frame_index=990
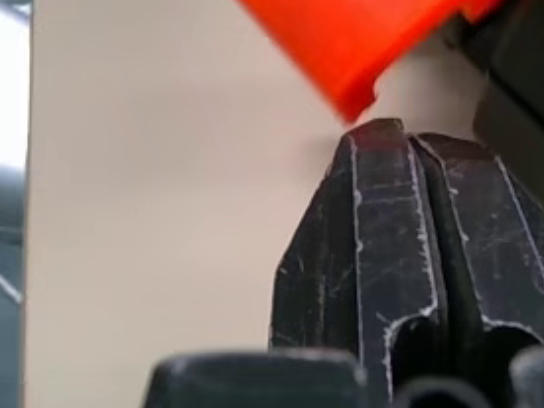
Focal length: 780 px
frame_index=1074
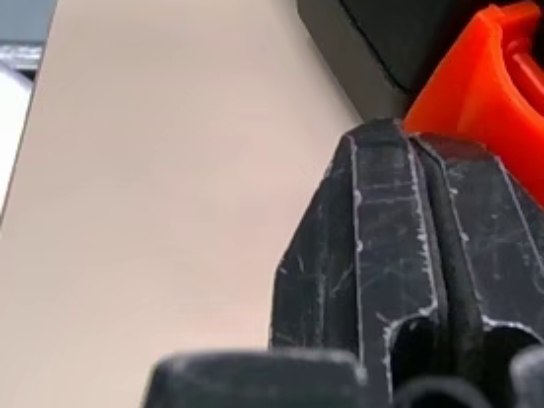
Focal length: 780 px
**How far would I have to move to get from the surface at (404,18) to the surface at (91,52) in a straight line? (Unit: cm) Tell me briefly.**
About 6.9cm.

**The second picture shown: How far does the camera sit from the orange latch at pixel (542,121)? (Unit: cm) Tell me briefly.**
Close to 9.3cm.

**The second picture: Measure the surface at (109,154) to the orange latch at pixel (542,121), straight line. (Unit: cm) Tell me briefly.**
8.3cm

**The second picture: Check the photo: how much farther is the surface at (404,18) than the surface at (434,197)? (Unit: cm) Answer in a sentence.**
Depth difference is 3.8cm.

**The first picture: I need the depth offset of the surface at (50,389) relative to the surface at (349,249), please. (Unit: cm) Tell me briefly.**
5.6cm, approximately.

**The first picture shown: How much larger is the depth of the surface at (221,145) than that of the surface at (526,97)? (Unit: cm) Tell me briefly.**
Close to 2.2cm.

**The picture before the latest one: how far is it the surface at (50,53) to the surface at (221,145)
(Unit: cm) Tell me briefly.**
Roughly 3.9cm in a straight line.

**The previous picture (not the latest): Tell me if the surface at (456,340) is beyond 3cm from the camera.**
yes

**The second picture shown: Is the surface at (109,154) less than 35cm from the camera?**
yes

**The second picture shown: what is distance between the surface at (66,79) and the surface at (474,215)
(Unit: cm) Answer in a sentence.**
That's roughly 10.3cm.

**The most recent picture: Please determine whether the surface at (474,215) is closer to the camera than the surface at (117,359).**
yes

